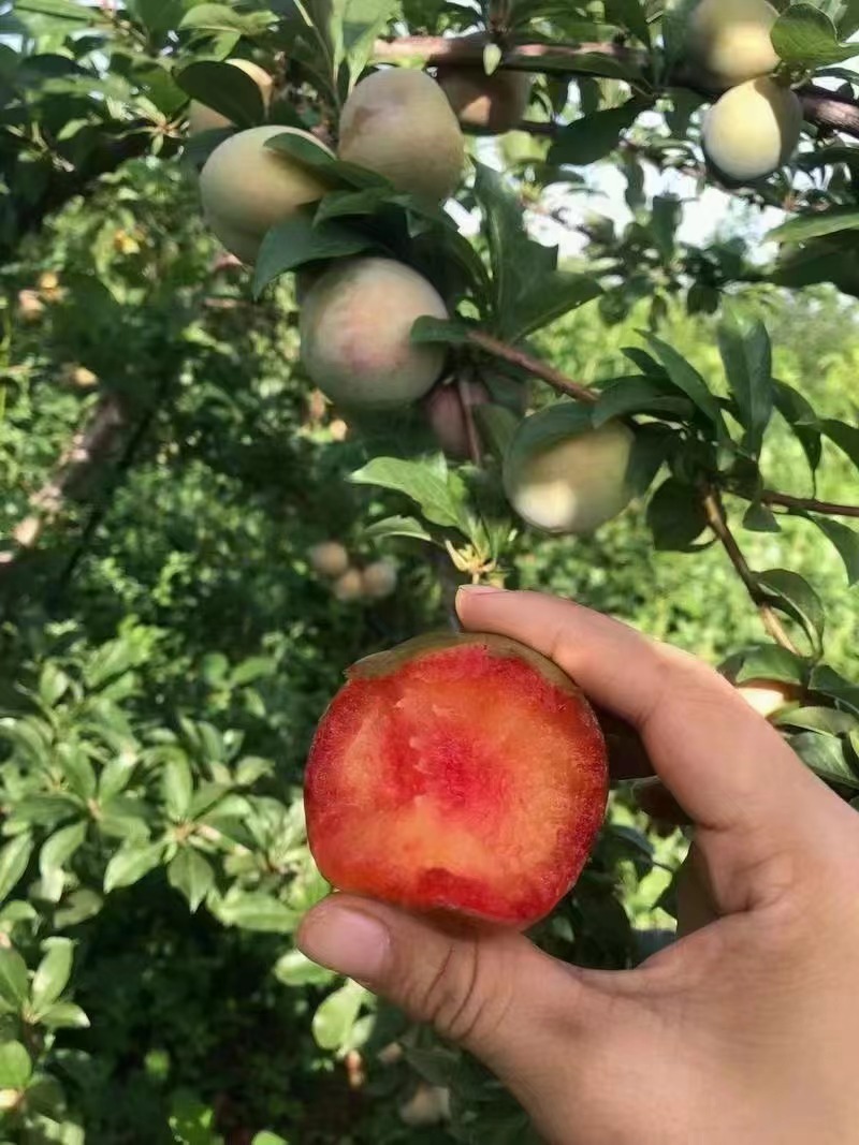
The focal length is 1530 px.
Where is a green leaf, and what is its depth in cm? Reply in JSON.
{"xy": [748, 373], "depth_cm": 58.7}
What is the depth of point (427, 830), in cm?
51.9
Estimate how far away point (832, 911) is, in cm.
50.6
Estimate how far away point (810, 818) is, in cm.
51.6
